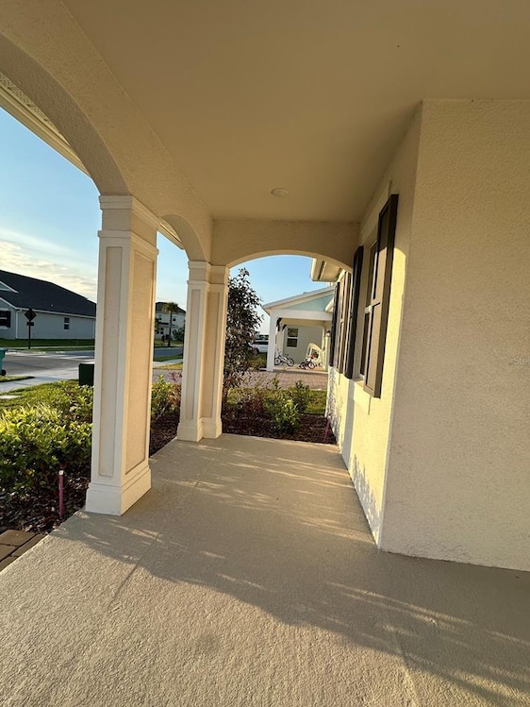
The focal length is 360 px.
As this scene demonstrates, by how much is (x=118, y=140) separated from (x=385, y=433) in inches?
114

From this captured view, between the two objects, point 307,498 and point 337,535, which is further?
point 307,498

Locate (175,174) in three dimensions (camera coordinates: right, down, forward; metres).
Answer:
(-0.90, -1.80, 3.65)

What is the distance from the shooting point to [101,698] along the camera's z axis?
4.88 feet

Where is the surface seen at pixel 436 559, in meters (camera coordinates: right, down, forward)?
(1.27, 1.53, 2.68)

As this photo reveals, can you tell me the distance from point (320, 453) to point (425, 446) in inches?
103

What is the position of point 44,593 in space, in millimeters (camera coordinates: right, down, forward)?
(-1288, 1400, 2062)

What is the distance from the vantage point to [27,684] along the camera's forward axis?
60.0 inches

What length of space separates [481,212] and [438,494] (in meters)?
2.01

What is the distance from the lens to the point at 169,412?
664 cm

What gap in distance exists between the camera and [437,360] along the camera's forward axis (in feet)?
8.54

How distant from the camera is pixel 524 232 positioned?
250cm

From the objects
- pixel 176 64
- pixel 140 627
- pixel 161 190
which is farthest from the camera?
pixel 161 190

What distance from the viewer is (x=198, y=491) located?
141 inches

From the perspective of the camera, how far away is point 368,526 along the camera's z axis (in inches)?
121

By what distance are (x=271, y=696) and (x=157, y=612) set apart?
757mm

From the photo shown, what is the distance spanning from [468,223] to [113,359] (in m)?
2.88

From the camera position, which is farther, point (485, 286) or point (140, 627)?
point (485, 286)

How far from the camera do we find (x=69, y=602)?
200 cm

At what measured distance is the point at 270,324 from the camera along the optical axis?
16142 millimetres

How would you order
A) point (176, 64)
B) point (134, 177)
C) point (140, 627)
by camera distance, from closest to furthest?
point (140, 627)
point (176, 64)
point (134, 177)

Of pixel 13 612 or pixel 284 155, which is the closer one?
pixel 13 612

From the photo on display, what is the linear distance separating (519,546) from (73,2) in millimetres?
4329
